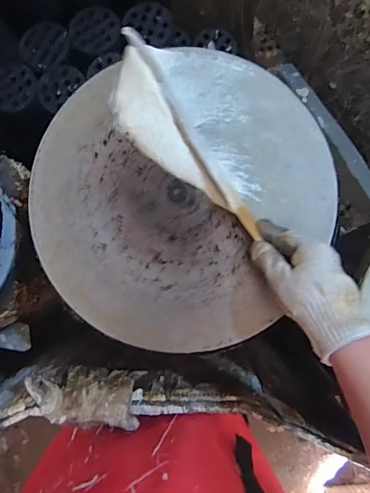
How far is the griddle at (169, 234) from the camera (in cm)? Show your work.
Edges: (29, 200), (337, 200)
Physical span: about 38.9 cm
Span in pixels = 337 - 29 = 308 px
Focal length: about 400 px
Distance = focal length * physical span / span in pixels = 400 * 38.9 / 308 = 50.5 cm
